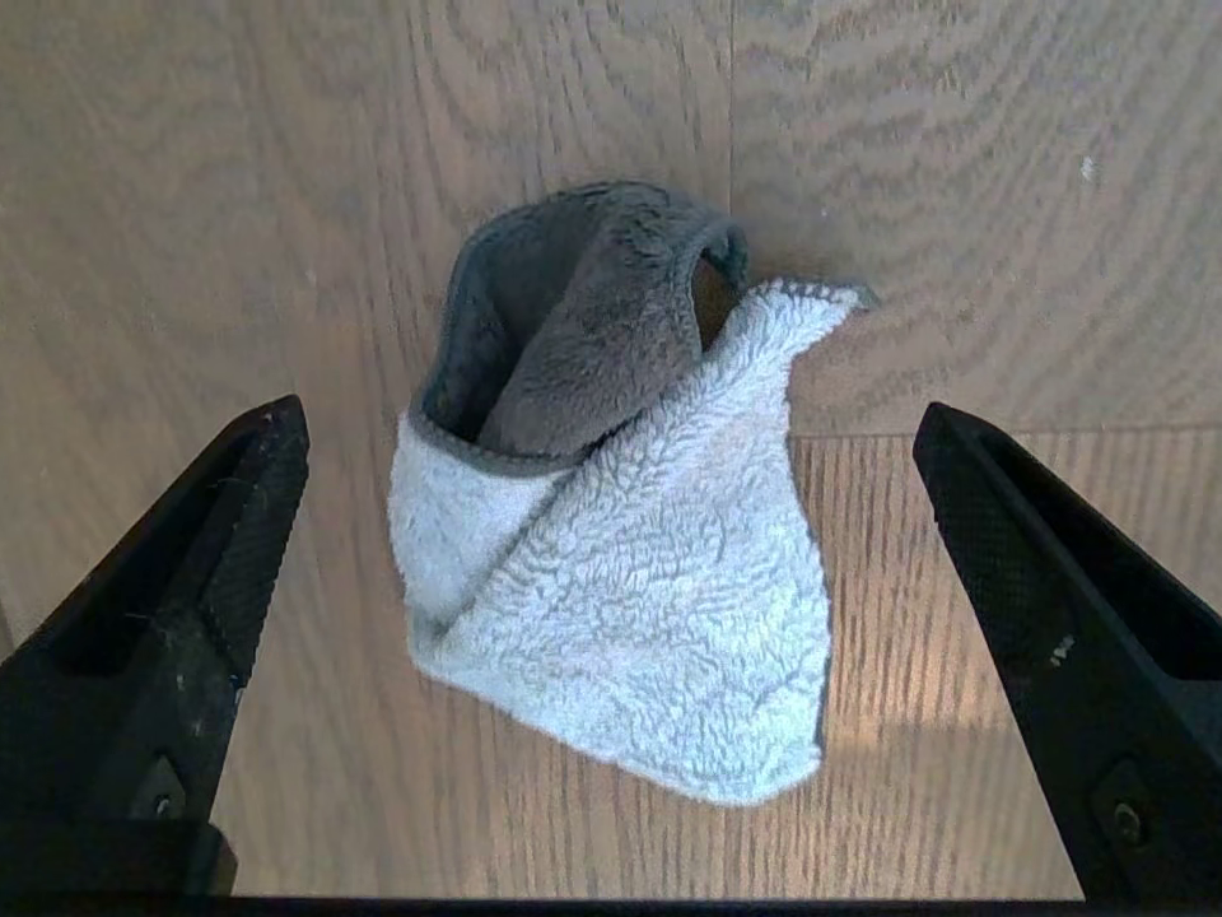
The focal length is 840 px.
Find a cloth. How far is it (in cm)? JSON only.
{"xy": [621, 587], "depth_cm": 19.1}
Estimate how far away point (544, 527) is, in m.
0.180
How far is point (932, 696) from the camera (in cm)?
25.0
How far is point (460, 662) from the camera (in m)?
0.206
